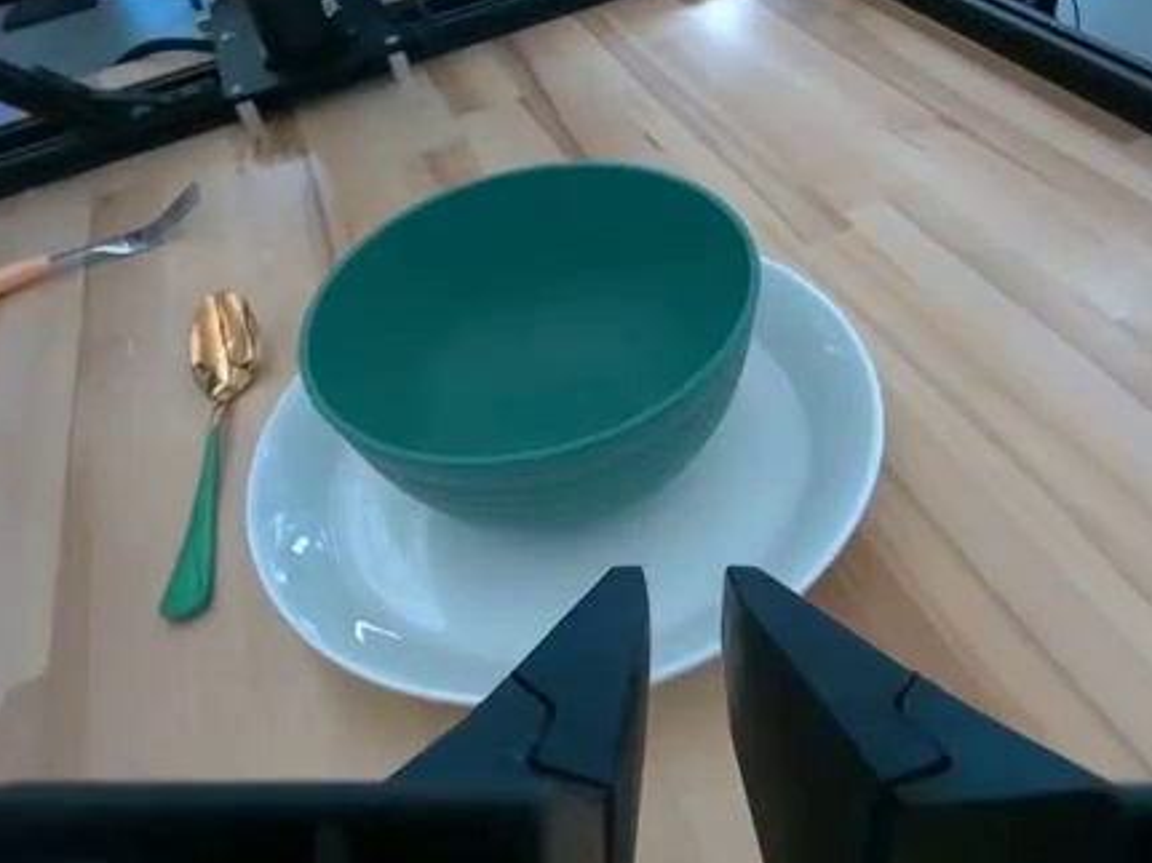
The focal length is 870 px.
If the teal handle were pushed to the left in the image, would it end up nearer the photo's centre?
no

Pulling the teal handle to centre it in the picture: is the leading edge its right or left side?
right

